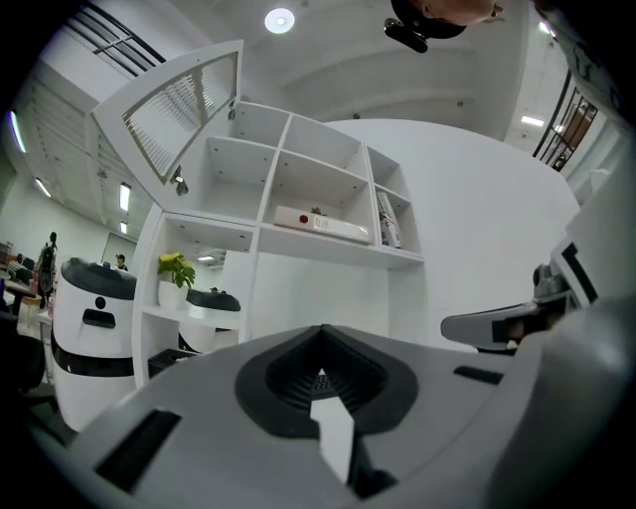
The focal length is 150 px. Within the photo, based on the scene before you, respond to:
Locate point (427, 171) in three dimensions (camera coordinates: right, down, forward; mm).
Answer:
(858, -657, 950)

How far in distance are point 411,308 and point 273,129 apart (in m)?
1.135

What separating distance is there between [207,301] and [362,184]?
1152 mm

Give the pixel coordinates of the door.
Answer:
[184, 114]

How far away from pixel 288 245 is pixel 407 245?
1.915 ft

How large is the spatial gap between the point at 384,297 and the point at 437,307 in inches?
12.84

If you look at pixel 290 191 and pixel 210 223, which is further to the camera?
pixel 290 191

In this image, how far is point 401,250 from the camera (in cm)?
57.4

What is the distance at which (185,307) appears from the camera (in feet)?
1.110

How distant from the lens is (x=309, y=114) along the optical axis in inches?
129.37

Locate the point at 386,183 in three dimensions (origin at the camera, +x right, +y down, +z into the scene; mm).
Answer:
(442, -471, 897)

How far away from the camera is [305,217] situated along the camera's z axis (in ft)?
1.390

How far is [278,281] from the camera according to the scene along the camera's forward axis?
1205 millimetres

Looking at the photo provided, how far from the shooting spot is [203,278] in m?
4.525

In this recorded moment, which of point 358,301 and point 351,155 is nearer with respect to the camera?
point 351,155

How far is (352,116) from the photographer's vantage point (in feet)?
10.703

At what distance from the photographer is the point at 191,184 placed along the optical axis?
0.390m

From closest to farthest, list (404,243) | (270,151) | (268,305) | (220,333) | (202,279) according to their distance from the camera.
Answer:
1. (270,151)
2. (404,243)
3. (220,333)
4. (268,305)
5. (202,279)
